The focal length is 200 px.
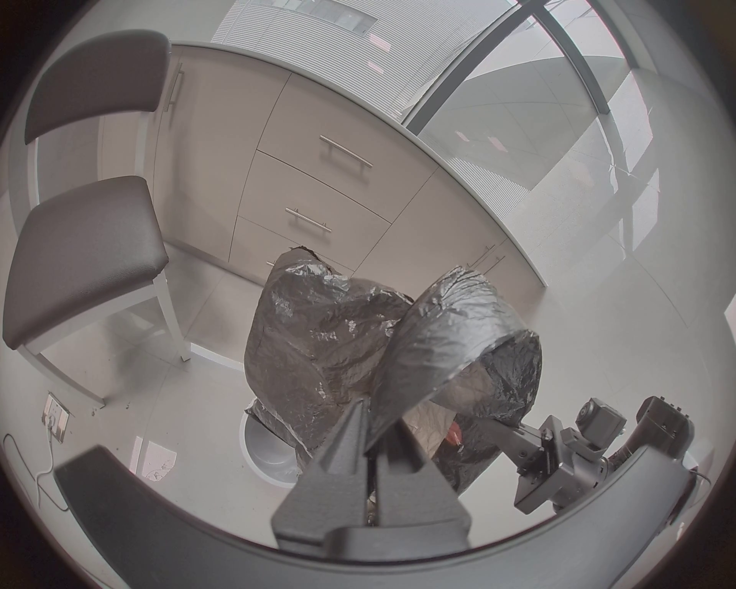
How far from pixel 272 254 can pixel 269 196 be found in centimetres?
21.3

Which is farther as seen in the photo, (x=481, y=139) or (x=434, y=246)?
(x=481, y=139)

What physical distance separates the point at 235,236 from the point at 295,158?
35.0 centimetres

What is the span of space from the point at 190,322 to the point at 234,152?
580 mm

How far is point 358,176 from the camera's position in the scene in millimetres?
490

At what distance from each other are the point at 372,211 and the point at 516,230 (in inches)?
40.20

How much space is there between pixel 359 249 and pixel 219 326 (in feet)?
1.927

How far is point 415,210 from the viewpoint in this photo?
55.8 centimetres

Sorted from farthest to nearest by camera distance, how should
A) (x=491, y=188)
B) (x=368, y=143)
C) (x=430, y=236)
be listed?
1. (x=491, y=188)
2. (x=430, y=236)
3. (x=368, y=143)

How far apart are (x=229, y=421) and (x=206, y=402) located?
9.2cm

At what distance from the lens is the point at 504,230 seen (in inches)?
23.20

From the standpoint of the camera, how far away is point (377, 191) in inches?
20.51

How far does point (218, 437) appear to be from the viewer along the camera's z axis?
411 mm

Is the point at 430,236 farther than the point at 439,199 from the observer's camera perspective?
Yes

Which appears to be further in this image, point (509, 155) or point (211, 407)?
point (509, 155)

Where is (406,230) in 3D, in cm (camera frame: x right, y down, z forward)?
(12.3, -20.6, 60.5)

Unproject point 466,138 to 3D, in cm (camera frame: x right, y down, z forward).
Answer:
(49.8, -79.1, 77.3)

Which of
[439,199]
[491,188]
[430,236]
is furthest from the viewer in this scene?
[491,188]

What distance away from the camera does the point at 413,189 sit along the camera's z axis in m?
0.513

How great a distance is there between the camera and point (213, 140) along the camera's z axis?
1.238ft

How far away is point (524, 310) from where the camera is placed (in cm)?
82.7

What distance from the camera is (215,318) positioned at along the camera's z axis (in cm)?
63.1

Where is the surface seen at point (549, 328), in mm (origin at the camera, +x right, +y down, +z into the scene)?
(817, 150, 687)
